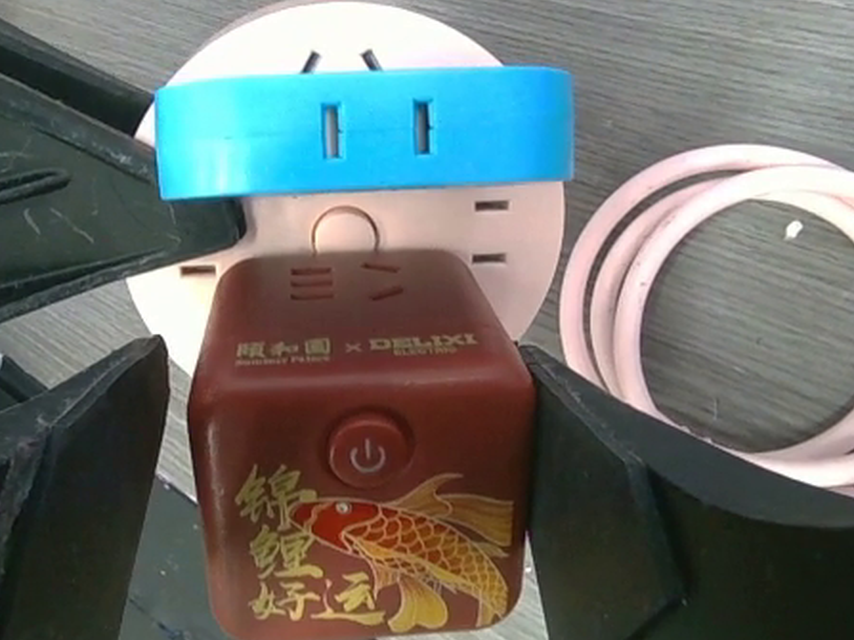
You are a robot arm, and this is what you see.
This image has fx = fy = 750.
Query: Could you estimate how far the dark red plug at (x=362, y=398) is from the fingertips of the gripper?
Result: Around 1.6 in to the dark red plug at (x=362, y=398).
